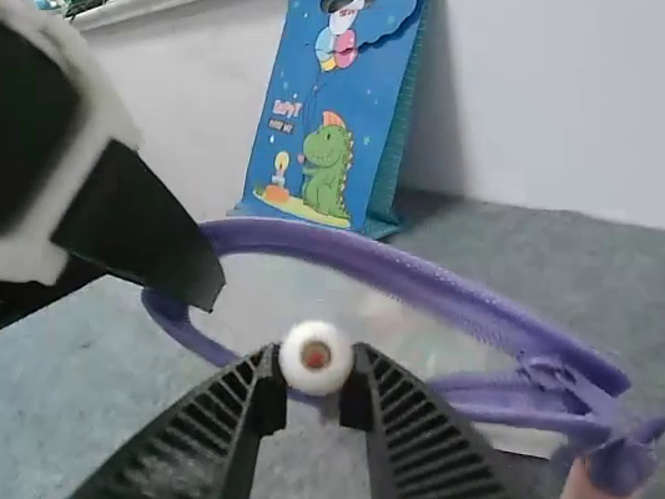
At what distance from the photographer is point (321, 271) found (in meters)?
0.15

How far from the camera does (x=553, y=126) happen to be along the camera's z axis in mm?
474

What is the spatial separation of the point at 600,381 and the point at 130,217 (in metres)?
0.11

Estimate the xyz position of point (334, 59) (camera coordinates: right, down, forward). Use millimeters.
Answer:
(2, -184, 547)

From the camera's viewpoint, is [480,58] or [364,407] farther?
[480,58]

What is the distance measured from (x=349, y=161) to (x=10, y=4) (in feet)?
1.43

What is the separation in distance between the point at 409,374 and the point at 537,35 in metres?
0.42

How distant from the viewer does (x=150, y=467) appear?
0.287 ft

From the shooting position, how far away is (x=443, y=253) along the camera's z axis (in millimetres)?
484

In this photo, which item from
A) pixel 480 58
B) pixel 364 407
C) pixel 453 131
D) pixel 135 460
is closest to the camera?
pixel 135 460

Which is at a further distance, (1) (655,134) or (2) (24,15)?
(1) (655,134)

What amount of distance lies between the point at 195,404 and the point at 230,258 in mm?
64

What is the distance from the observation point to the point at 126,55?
100.1 cm

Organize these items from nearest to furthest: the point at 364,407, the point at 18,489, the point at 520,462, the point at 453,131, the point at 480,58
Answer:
the point at 364,407, the point at 520,462, the point at 18,489, the point at 480,58, the point at 453,131

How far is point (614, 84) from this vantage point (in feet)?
1.39

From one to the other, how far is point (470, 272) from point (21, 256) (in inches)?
15.12

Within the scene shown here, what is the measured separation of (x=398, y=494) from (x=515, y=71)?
0.46m

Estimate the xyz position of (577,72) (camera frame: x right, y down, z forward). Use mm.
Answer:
(192, -138, 441)

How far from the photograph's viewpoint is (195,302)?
0.16 meters

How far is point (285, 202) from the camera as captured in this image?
0.58 metres

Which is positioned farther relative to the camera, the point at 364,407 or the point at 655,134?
the point at 655,134

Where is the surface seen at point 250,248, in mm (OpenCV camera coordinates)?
(-23, 0, 159)

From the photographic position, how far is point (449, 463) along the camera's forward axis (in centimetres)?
9.0
